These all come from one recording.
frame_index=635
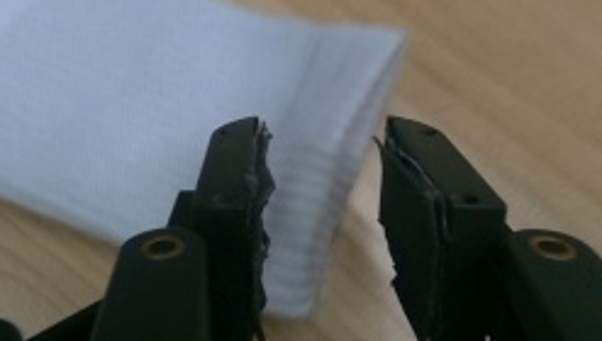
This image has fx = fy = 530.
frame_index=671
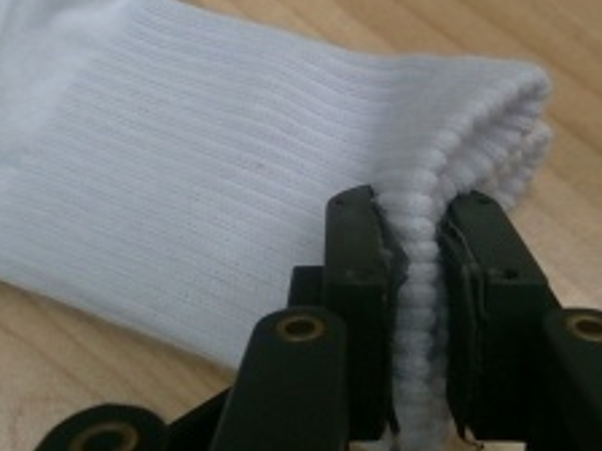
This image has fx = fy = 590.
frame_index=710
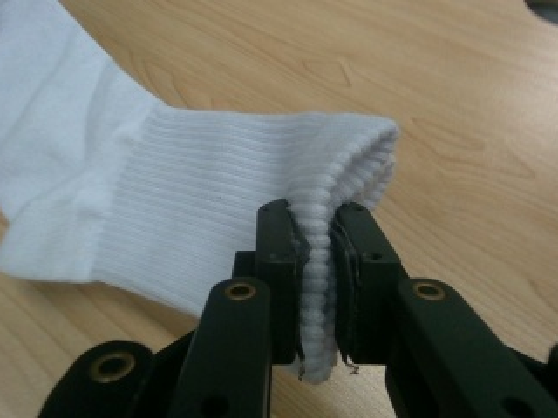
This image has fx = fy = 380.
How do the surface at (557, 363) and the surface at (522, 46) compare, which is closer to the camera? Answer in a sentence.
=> The nearer one is the surface at (557, 363).
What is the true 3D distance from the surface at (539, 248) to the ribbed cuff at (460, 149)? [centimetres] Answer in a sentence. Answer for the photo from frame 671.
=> It comes to 3.9 cm.
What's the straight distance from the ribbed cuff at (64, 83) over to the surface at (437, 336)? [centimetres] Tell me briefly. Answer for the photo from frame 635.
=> 11.9 cm or so.
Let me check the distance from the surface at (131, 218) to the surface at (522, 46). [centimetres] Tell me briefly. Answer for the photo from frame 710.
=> Estimated: 22.7 cm.
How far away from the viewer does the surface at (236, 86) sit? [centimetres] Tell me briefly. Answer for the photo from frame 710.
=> 20.8 cm, roughly.
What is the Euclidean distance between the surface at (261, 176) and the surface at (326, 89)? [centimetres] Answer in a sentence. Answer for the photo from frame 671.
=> That's roughly 2.3 cm.
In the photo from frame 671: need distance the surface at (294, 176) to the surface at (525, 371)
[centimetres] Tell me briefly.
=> Somewhere around 5.3 cm.
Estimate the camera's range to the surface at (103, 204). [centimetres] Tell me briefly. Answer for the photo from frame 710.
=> 14.7 cm from the camera.
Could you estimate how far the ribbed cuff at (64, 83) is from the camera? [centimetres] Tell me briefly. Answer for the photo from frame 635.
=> About 14.5 cm.
